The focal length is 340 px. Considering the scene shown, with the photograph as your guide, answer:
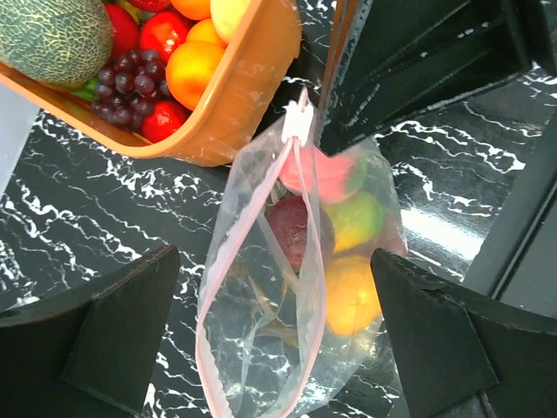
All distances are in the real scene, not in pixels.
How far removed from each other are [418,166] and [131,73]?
35.2 centimetres

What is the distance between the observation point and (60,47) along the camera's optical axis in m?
0.331

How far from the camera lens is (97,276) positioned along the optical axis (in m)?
0.522

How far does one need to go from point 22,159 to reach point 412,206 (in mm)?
641

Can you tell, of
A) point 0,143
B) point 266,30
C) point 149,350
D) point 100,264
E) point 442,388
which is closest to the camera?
point 442,388

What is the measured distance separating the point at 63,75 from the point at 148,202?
201mm

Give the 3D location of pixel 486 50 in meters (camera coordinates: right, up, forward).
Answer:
(0.073, 0.057, 0.119)

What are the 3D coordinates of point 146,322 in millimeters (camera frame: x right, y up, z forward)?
(-45, -37, 114)

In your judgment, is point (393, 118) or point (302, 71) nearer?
point (393, 118)

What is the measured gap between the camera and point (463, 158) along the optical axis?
0.388 meters

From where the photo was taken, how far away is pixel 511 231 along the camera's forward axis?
1.219 feet

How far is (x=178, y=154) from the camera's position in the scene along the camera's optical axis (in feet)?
1.157

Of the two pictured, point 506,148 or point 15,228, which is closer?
point 506,148

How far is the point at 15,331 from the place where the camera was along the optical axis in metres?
0.061

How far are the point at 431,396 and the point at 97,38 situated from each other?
0.421 metres

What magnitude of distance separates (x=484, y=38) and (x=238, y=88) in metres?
0.255

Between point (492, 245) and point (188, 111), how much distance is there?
394 millimetres

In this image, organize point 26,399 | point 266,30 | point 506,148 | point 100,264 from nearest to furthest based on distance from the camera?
point 26,399 → point 266,30 → point 506,148 → point 100,264

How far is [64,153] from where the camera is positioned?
560 mm

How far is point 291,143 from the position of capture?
0.131 metres

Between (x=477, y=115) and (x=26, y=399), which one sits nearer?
(x=26, y=399)

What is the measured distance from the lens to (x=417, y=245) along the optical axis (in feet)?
1.298

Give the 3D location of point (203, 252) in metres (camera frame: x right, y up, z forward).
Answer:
(-0.107, -0.056, 0.474)
